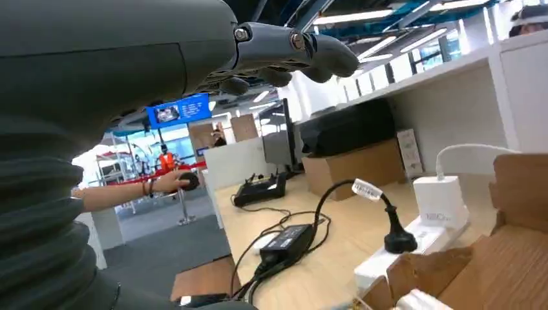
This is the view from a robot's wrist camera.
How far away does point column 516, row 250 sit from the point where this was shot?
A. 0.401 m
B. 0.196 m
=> B.
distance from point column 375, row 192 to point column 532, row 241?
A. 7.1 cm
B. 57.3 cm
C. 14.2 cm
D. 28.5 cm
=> C.
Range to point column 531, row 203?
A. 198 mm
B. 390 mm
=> A.
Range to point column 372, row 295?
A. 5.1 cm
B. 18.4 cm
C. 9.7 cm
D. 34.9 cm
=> B.
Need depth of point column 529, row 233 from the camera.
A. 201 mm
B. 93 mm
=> A.
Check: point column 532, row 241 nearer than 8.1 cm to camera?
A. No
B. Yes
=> A.
